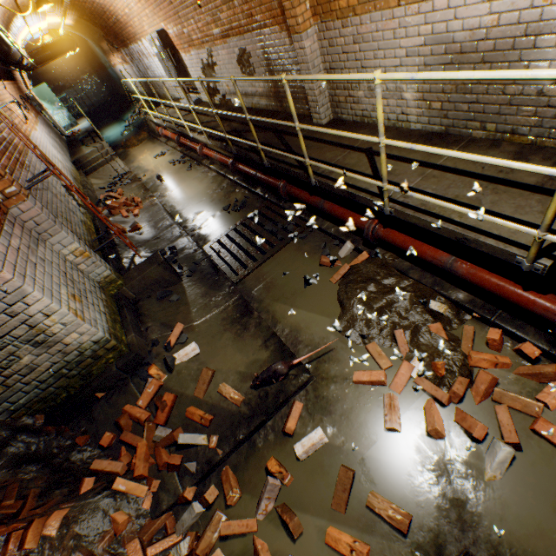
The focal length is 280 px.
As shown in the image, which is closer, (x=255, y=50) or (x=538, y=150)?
(x=538, y=150)

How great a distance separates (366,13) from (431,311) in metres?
3.53

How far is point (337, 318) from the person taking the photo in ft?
11.3

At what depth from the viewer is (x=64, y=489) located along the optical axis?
8.54 ft

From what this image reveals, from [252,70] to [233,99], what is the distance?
1.73 meters

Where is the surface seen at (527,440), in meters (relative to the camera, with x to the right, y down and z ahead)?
(1.97, 1.28, 2.19)

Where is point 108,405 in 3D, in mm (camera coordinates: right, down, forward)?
(-1968, 1474, 3221)

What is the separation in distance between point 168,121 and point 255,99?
4.03 meters

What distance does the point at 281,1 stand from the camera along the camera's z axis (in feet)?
13.3

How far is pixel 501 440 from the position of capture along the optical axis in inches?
86.0

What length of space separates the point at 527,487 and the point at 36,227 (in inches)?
208

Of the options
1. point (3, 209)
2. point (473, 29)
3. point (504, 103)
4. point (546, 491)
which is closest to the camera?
point (546, 491)

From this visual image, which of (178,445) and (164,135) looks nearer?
(178,445)

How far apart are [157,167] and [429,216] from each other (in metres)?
9.35

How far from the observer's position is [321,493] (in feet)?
7.93

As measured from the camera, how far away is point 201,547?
2.40 metres

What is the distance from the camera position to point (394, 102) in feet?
12.1

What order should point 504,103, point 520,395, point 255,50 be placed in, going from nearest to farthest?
point 520,395 → point 504,103 → point 255,50

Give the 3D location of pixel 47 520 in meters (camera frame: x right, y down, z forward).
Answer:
(-1.80, 1.90, 2.17)

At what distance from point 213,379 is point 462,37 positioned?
438 cm

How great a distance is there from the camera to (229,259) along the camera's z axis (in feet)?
16.0

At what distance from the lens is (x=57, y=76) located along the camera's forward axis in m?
19.0

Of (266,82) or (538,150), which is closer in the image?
(538,150)
